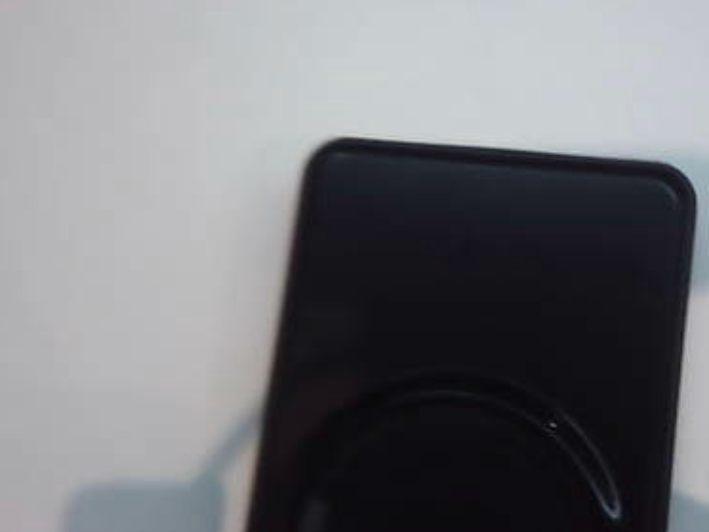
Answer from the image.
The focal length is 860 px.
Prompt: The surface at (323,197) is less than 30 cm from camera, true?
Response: Yes.

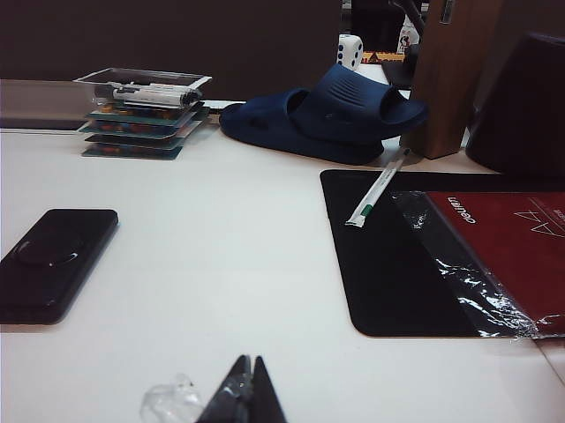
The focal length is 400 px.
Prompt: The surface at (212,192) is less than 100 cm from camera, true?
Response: Yes.

